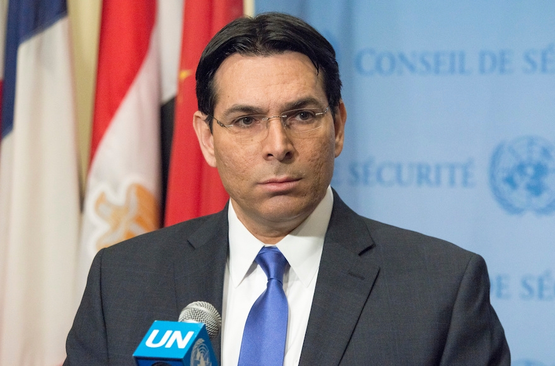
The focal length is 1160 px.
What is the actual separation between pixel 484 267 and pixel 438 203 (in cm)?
185

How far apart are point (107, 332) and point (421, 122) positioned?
7.56 ft

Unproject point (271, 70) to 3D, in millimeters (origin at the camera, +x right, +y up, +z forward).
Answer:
(-18, 327, 3385)

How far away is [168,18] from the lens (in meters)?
5.36

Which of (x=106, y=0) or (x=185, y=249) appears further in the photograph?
(x=106, y=0)

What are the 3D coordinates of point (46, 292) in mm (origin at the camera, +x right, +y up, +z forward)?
(-1026, -487, 5152)

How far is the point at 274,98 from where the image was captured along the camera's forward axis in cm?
332

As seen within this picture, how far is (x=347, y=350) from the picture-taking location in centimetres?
312

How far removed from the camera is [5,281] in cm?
515

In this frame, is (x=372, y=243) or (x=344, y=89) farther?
(x=344, y=89)

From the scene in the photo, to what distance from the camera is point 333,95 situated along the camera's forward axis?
3676 mm

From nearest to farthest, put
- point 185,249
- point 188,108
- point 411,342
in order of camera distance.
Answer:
point 411,342 → point 185,249 → point 188,108

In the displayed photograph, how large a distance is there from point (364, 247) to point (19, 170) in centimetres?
210

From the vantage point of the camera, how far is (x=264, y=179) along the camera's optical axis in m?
3.26

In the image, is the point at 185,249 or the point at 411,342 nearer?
the point at 411,342

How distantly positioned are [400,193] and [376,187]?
12cm

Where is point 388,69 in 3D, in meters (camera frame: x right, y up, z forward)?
(0.52, 0.53, 5.40)

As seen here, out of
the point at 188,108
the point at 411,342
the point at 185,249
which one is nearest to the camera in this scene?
the point at 411,342

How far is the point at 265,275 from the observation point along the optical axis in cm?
346

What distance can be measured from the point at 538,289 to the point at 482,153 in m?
0.65

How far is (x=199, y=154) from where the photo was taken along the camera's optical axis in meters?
5.11

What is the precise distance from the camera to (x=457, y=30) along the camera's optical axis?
17.2 feet

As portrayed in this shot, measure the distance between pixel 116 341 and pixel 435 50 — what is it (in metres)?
2.48
